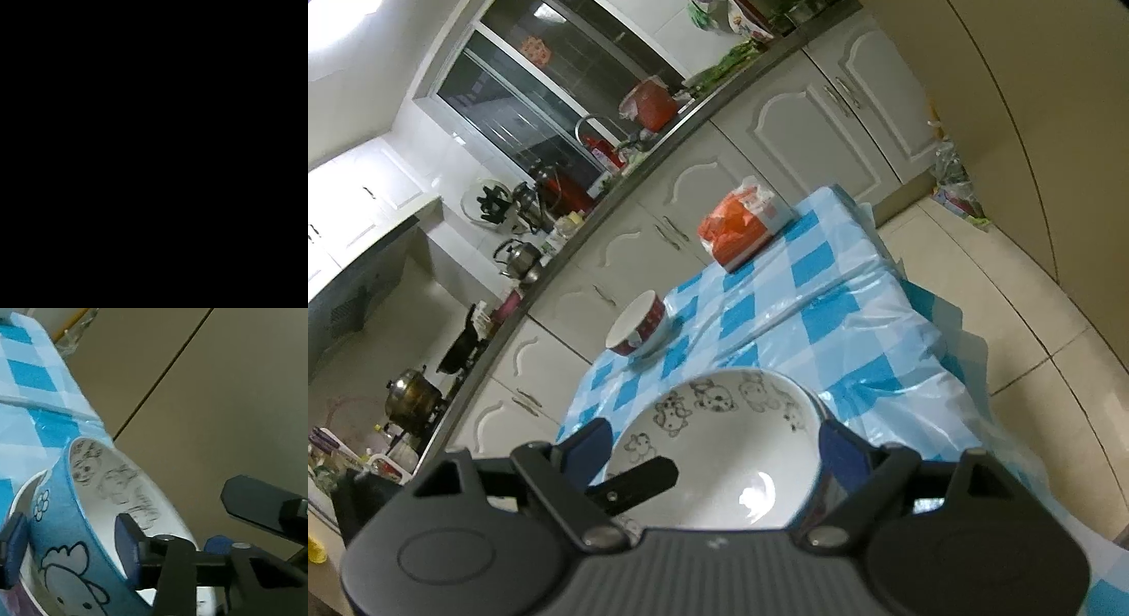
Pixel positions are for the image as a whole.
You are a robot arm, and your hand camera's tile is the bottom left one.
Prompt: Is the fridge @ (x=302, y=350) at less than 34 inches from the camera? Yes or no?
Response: yes

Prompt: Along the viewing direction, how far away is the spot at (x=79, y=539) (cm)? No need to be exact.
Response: 11 centimeters or so.

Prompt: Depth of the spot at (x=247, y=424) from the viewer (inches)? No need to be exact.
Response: 26 inches.

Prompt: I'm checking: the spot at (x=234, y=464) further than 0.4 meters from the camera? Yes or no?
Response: yes

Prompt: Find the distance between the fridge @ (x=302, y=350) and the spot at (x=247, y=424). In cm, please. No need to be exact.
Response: Around 17 centimeters, point to point.

